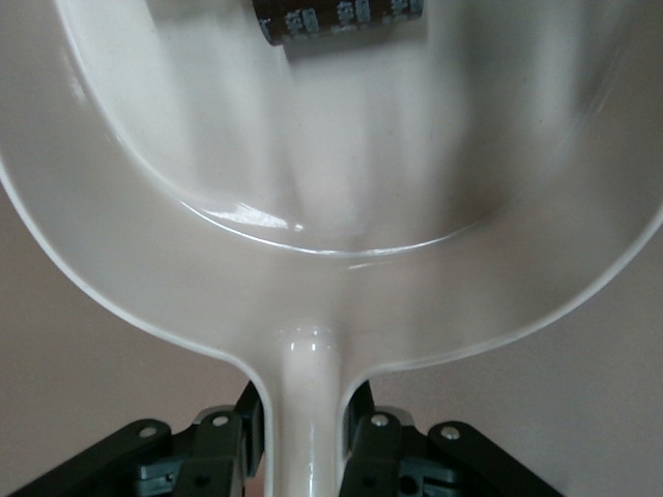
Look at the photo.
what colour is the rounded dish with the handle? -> it's a whitish, off-white colour.
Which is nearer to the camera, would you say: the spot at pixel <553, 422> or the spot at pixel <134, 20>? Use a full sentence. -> In the depth comparison of the spot at pixel <553, 422> and the spot at pixel <134, 20>, the closer one is the spot at pixel <134, 20>.
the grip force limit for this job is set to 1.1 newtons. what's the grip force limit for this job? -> 1.1 newtons
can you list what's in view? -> there's a rounded pale dish with a handle, a small dark cylinder with light markings, a black two-fingered gripper and a plain surface behind.
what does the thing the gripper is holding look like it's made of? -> it looks like smooth, shiny plastic.
